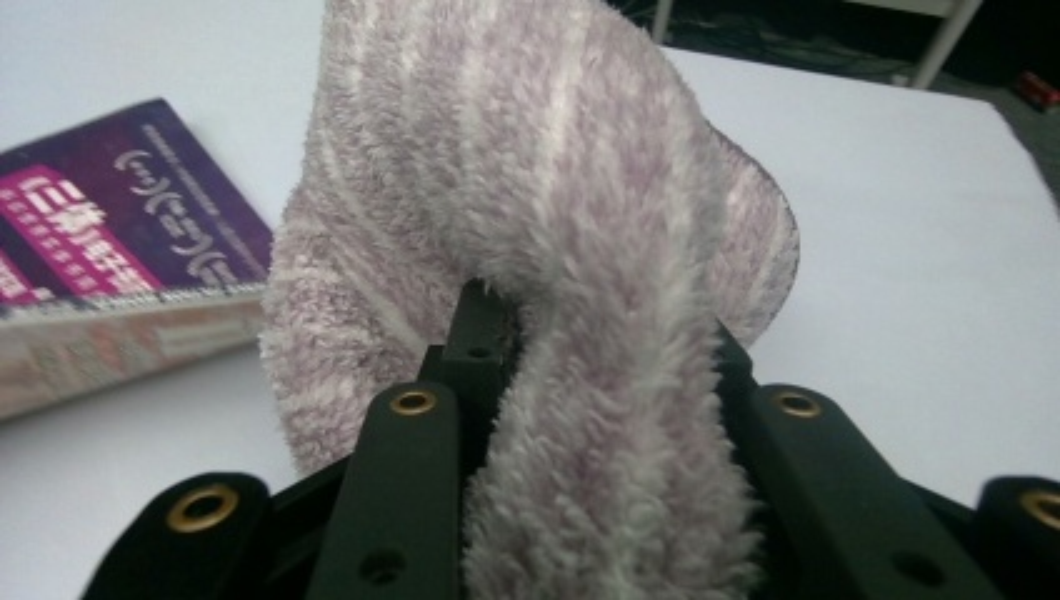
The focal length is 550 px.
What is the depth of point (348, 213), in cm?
10.4
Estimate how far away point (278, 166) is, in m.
0.26
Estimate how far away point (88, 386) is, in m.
0.17
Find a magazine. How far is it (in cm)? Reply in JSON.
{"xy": [113, 236], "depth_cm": 21.9}
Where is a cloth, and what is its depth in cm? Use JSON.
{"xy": [563, 251], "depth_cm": 7.4}
